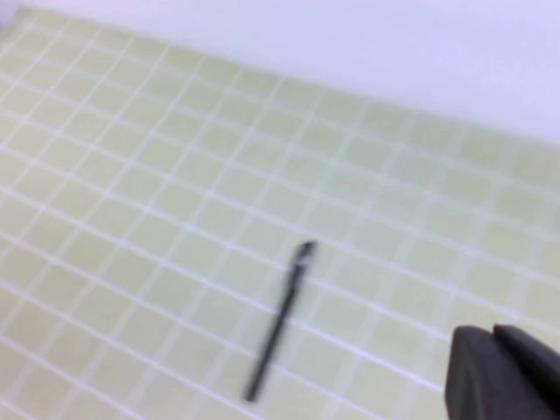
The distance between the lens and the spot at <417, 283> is 467 mm.
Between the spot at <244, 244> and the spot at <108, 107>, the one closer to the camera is the spot at <244, 244>.
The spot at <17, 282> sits 475 mm from the camera.
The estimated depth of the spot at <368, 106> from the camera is 558 mm.
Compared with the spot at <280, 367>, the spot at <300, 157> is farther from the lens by 97 mm.
